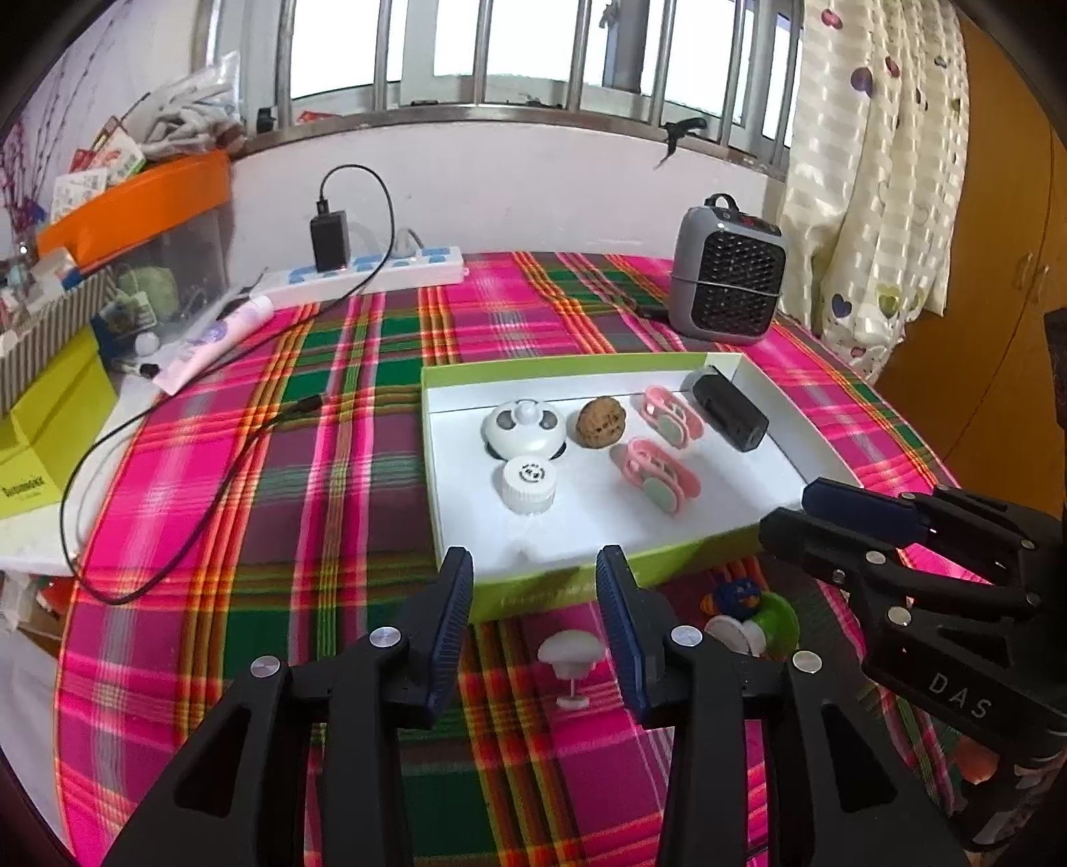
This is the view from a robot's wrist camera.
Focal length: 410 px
**where is the brown walnut relative to the camera? answer as x, y, z in millimetres, using x right, y down, z forward.**
(38, -17, 228)

**Write the position of the white panda-faced dome relative to the camera as x, y, z, in millimetres, using the axes x right, y down, z forward.**
(-5, -14, 226)

